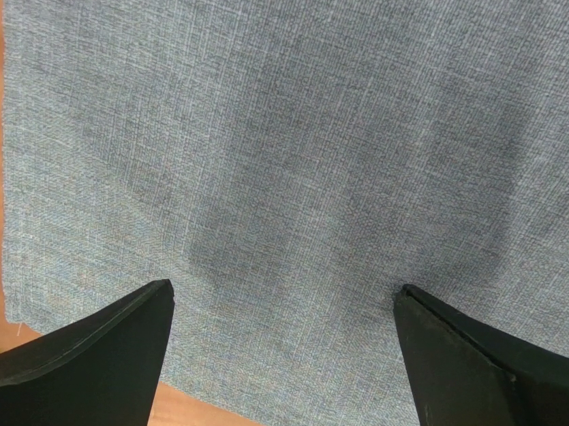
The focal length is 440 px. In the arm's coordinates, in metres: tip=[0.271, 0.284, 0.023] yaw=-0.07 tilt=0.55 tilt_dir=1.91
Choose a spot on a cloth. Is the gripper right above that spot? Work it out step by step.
Cloth: pixel (318, 153)
Where the gripper would land: (292, 279)
Error right in the image ~ 0.009 m
Error up in the image ~ 0.046 m
Image right, in the arm's axes = (cos(yaw), sin(yaw)) = (cos(-0.07), sin(-0.07)) = (0.998, -0.070)
Image up, in the arm's axes = (-sin(yaw), cos(yaw)) = (0.070, 0.998)
Move = error right * image right + error up * image up = 0.009 * (0.998, -0.070) + 0.046 * (0.070, 0.998) = (0.012, 0.045) m
Goal = tip + move = (0.271, 0.284) + (0.012, 0.045) = (0.283, 0.329) m
Length of the move = sqrt(0.012**2 + 0.045**2) = 0.047 m
Lined up (within 0.02 m)? 0.047 >= 0.02, so no
